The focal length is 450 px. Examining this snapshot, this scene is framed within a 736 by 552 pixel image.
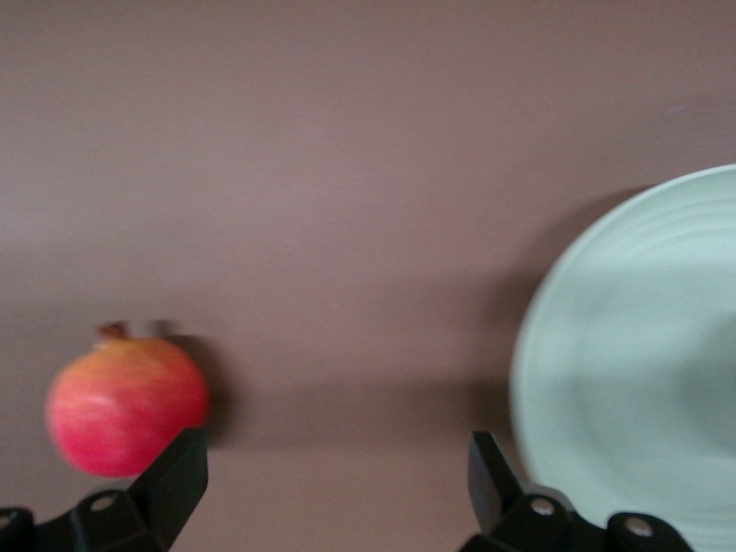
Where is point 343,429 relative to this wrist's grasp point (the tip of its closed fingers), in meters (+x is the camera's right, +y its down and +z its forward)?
(-0.006, 0.035, 0.113)

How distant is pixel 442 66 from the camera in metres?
0.250

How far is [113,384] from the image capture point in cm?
22.1

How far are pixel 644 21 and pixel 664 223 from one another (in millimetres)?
108

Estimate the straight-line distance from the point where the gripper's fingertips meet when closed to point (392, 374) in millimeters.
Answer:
108

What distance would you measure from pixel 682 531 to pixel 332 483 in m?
0.201

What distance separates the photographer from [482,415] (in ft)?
0.865

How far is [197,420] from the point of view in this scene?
270 mm

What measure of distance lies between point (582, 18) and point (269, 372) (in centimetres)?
27.0

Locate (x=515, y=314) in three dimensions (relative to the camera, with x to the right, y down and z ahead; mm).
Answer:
(83, 21, 255)

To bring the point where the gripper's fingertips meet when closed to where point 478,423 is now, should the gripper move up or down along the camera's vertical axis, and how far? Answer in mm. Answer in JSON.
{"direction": "down", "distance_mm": 27}

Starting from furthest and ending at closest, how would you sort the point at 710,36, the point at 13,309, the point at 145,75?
the point at 13,309 → the point at 145,75 → the point at 710,36

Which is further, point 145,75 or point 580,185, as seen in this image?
point 145,75

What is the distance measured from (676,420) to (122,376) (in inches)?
11.74

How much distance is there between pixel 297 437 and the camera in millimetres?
281

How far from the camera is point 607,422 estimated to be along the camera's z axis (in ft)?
0.814

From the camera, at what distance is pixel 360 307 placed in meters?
0.268

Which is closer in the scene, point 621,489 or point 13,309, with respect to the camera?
point 621,489

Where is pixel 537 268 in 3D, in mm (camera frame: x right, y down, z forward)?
(94, -5, 251)

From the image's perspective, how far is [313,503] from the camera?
284 mm

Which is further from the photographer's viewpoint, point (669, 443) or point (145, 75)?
point (145, 75)

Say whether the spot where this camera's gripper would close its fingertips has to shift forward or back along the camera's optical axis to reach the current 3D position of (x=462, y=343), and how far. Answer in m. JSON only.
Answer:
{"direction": "forward", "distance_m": 0.097}

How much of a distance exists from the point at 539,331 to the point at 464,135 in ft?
0.383

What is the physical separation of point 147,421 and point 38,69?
235 millimetres

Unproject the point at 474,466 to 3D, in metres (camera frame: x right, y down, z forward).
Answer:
(0.032, 0.059, 0.138)

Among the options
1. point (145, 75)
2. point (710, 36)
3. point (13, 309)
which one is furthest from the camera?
point (13, 309)

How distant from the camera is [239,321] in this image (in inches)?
11.01
